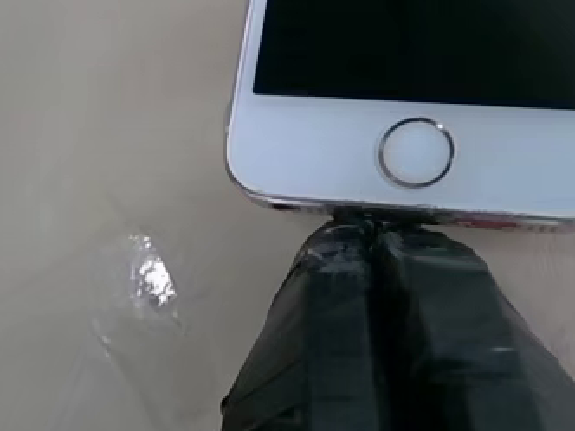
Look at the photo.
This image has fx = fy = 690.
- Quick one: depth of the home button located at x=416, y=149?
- 9.6 cm.
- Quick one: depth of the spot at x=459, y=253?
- 8.1 cm.
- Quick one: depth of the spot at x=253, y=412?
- 6.4 cm.
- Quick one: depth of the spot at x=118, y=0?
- 11.9 cm.
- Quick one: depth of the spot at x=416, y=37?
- 9.7 cm.
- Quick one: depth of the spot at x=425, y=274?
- 7.6 cm.
